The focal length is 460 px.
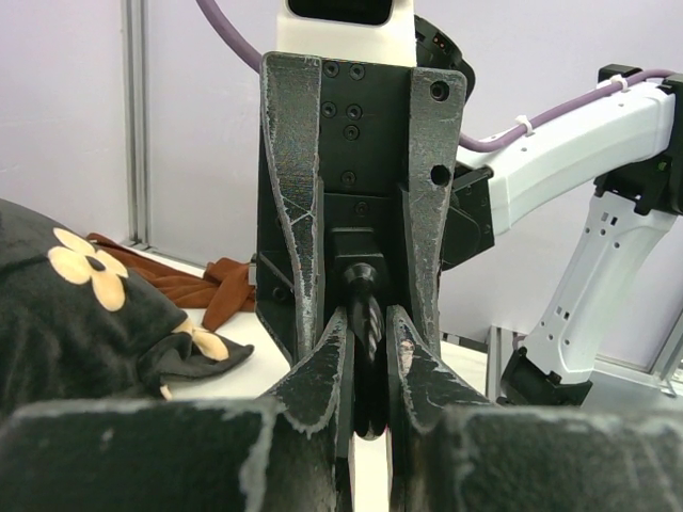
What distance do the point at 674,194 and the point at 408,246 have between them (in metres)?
0.346

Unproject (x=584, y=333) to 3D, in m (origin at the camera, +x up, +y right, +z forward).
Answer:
(-0.079, 0.248, 0.448)

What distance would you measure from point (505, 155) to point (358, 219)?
182mm

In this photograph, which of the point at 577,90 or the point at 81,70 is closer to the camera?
the point at 577,90

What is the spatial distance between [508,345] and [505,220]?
527 millimetres

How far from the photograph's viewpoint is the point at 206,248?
0.956m

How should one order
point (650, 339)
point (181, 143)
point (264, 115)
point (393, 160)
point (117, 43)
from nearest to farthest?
point (264, 115), point (393, 160), point (650, 339), point (117, 43), point (181, 143)

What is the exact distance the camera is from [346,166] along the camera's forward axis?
181 mm

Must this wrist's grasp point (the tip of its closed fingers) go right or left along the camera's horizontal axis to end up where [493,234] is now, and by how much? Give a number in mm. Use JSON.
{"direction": "right", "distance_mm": 96}

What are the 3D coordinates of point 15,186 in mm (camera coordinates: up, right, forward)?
(103, -478, 717)

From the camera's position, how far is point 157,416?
0.036m

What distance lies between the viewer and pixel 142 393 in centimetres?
55.7

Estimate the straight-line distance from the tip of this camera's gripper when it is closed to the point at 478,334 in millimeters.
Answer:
749

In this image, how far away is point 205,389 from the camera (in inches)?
23.13

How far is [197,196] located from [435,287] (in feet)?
2.758

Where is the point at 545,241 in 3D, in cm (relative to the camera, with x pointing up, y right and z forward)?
(2.4, 34.3, 74.5)

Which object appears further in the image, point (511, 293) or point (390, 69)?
point (511, 293)

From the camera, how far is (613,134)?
0.332m

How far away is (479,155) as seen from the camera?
1.058 feet

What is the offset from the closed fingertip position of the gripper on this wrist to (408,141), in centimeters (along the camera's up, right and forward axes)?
(6.0, 1.3, 1.5)

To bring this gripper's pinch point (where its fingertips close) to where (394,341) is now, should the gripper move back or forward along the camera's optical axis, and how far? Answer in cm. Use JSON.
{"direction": "back", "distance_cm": 4.1}

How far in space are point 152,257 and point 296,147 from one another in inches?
32.68

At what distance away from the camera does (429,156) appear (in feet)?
0.530

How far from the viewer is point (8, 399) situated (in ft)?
1.407

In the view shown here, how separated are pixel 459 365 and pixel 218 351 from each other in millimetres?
360

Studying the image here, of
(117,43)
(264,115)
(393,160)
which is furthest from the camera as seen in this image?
(117,43)

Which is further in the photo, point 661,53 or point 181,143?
point 181,143
